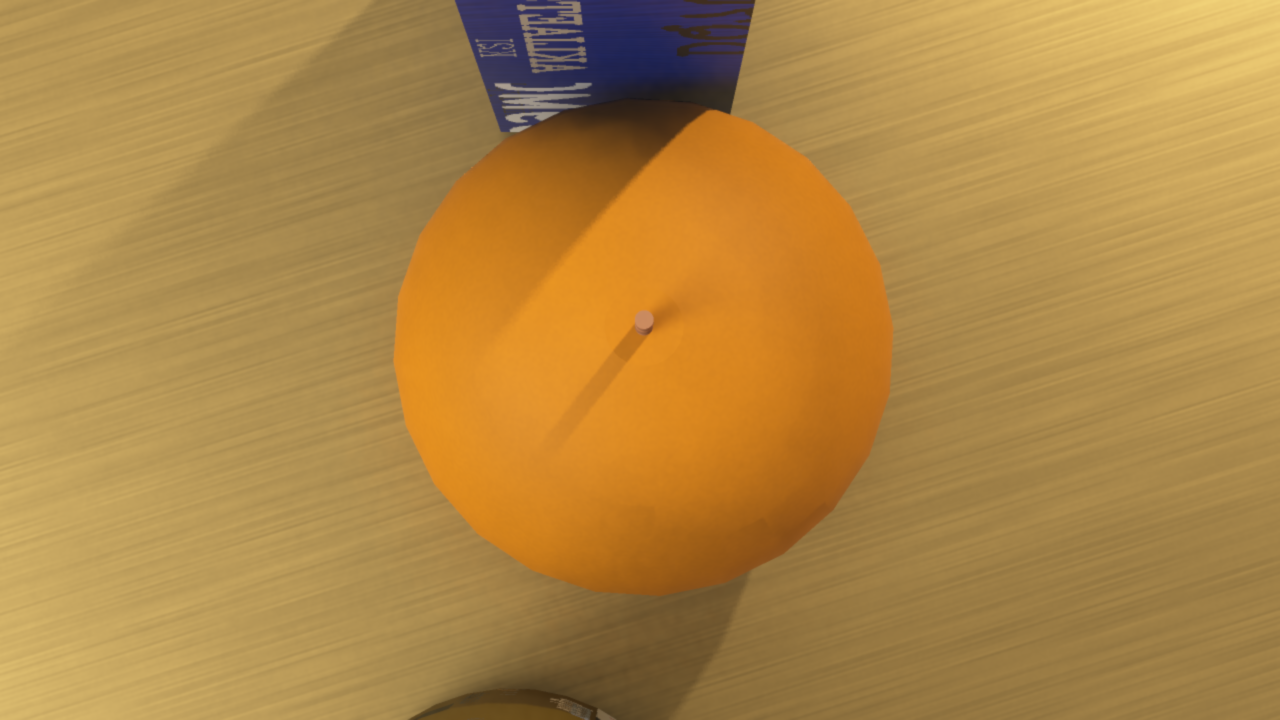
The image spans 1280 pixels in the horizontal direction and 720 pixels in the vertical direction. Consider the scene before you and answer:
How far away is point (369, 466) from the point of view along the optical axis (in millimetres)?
373

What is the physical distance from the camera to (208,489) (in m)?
0.373

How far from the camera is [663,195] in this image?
309 millimetres

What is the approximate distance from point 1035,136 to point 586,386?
4.42 inches

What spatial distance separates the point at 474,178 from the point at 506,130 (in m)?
0.051

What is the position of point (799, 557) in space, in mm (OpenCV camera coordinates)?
(27, 33, 372)

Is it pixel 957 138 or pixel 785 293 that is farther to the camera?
pixel 957 138

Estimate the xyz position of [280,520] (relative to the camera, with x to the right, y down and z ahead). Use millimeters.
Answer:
(-61, 27, 372)

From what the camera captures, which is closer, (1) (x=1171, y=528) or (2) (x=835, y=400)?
(2) (x=835, y=400)

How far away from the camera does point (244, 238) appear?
37.6 cm

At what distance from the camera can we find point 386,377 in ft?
1.227

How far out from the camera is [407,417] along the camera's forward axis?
1.085 feet

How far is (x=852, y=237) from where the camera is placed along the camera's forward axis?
1.064ft

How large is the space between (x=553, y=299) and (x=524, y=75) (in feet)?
0.137

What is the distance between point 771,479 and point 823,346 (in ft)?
0.066

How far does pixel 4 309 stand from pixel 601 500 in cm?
12.5

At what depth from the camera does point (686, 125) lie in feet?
1.049

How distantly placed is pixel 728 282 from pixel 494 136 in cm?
8.5

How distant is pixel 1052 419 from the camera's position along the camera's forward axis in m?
0.373

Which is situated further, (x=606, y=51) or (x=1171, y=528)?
(x=1171, y=528)

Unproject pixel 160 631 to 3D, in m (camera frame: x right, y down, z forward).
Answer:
(-0.081, 0.046, 0.371)
